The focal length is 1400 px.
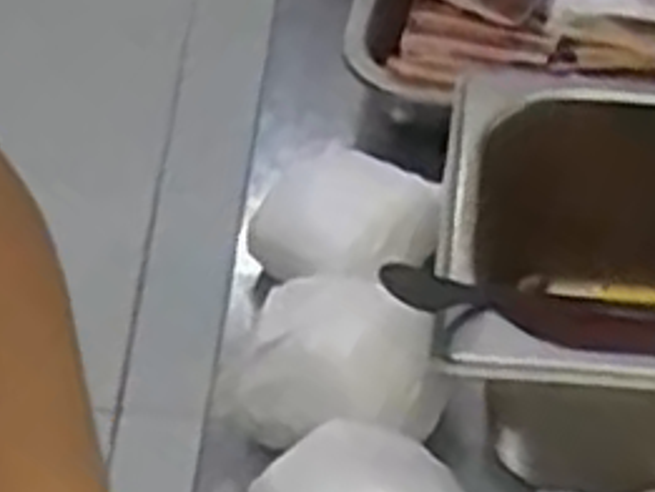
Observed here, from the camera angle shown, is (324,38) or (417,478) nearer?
(417,478)

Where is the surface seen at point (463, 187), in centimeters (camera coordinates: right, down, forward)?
(5.0, -2.2, 52.3)

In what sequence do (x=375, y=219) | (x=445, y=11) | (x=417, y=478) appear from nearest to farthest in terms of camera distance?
(x=417, y=478) → (x=375, y=219) → (x=445, y=11)

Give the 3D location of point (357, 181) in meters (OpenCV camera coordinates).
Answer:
(0.013, -0.028, 0.620)

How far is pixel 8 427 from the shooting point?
14.89 inches

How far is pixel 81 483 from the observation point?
0.377 meters

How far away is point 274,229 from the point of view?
0.611 meters

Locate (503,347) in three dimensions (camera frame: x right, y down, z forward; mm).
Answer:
(58, 34, 461)

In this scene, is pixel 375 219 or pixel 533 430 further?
pixel 375 219

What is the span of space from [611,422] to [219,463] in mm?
153

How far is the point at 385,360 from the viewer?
1.704 feet

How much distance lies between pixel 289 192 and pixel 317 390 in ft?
0.428

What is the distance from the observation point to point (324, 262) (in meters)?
0.594

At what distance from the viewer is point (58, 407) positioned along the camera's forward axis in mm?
387

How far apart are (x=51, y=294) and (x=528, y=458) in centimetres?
20.7

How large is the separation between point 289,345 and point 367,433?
0.044 m

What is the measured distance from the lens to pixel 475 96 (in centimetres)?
54.1

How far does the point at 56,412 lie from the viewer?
0.386 m

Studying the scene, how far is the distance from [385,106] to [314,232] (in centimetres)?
10.7

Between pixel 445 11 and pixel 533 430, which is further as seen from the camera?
pixel 445 11

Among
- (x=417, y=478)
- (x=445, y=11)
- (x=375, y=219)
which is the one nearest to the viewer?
(x=417, y=478)

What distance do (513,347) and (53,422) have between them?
6.07 inches

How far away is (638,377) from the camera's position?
1.473 ft
